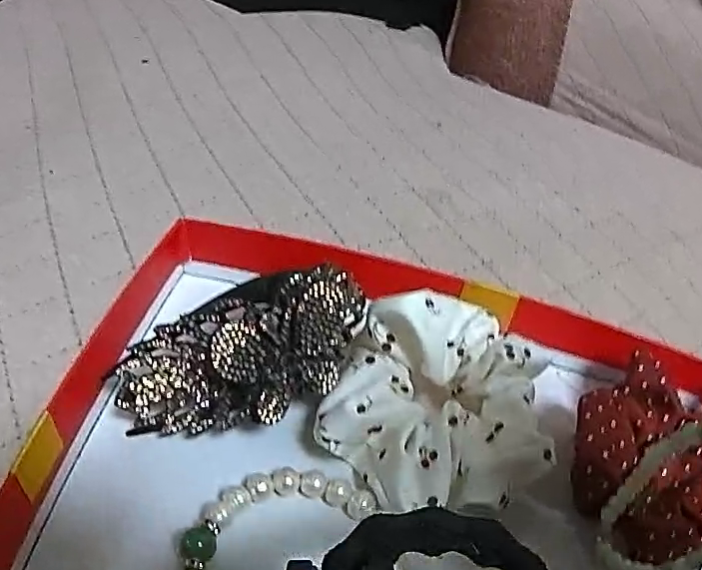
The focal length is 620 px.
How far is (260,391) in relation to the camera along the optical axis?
0.631ft

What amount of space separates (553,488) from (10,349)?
22.7cm

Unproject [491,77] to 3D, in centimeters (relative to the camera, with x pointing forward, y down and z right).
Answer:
(56.7, -20.7, 13.4)

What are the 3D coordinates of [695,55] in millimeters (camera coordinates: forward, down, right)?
(495, -237, 321)

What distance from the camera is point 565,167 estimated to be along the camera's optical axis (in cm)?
43.3

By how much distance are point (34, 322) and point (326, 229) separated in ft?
0.498

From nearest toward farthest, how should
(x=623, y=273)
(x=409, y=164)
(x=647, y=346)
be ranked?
(x=647, y=346) → (x=623, y=273) → (x=409, y=164)

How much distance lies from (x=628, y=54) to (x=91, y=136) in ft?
1.521

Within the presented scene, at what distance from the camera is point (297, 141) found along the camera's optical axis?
1.284ft

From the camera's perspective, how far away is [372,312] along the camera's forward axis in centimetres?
21.6

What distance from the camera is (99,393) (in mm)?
208

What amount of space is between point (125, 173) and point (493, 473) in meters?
0.269

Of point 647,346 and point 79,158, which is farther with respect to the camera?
point 79,158

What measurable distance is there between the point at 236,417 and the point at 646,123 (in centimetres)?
51.5

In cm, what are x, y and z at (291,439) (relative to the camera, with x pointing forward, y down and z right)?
(21.2, 5.4, -2.1)

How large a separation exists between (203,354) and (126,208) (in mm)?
156

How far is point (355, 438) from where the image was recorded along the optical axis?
0.633 feet

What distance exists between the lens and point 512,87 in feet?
1.838

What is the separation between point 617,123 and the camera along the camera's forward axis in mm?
549

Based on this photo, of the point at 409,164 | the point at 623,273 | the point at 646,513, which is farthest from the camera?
the point at 409,164

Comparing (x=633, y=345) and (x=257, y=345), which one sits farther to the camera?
(x=633, y=345)

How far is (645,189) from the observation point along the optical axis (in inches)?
17.19
